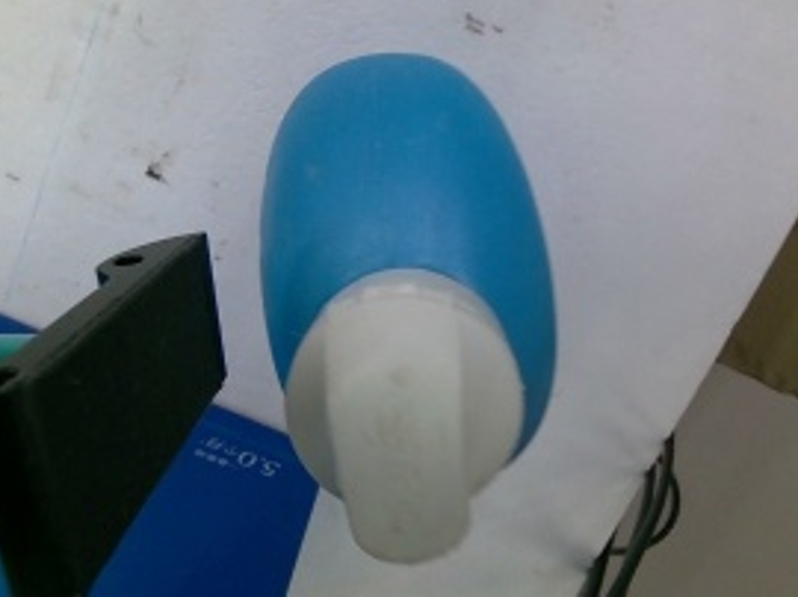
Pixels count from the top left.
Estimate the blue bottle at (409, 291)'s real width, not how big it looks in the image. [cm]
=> 4.9cm
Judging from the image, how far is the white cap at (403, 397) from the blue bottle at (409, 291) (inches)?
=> 0.6in
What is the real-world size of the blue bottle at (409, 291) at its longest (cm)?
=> 8.3cm
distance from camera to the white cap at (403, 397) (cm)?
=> 8.1cm
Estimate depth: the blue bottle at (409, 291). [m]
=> 0.088m
